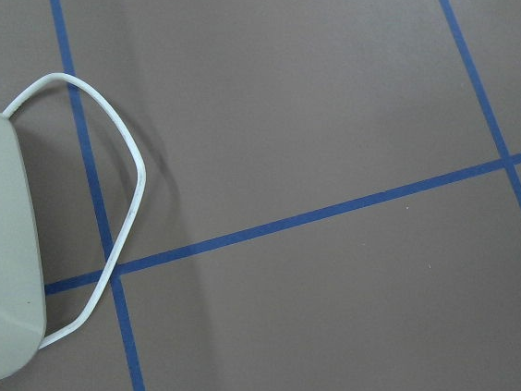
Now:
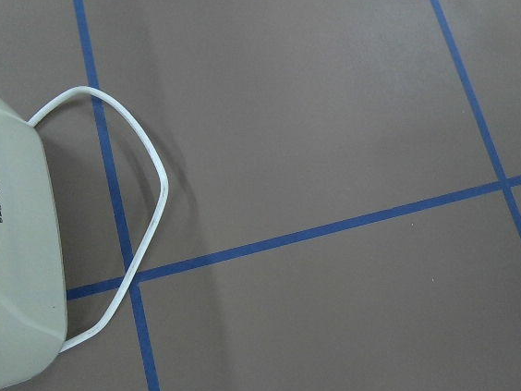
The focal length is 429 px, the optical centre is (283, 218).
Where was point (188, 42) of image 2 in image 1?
[167, 22]
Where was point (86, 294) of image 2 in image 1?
[66, 288]
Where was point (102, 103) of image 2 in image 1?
[78, 90]
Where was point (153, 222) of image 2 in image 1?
[131, 211]
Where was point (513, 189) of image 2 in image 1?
[516, 166]
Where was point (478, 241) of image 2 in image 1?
[478, 224]
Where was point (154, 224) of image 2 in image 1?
[132, 213]
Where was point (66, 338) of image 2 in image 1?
[46, 334]
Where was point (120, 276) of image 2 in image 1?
[100, 269]
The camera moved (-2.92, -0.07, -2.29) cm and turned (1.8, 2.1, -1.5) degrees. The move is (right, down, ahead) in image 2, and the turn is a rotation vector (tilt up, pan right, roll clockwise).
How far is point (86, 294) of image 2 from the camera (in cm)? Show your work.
Same point in image 1: (66, 288)
Lens distortion: small
Corrected for the turn = (66, 288) rotated by (-1.8, -2.1, 1.5) degrees = (43, 297)
Disparity in x = 43 − 86 = -43 px
Pixels from centre = 43 − 283 = -240 px
Depth = (focal length × move right − pixels from centre × move ahead) / disparity = (429 × (-2.92) − (-240) × (-2.29)) / (-43) = (-1252.68 − 549.6) / (-43) = -1802.28 / (-43) = 41.9 cm
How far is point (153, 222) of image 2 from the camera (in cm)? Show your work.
Same point in image 1: (131, 211)
Lens distortion: small
Corrected for the turn = (131, 211) rotated by (-1.8, -2.1, 1.5) degrees = (113, 220)
Disparity in x = 113 − 153 = -40 px
Pixels from centre = 113 − 283 = -170 px
Depth = (focal length × move right − pixels from centre × move ahead) / disparity = (429 × (-2.92) − (-170) × (-2.29)) / (-40) = (-1252.68 − 389.3) / (-40) = -1641.98 / (-40) = 41.0 cm
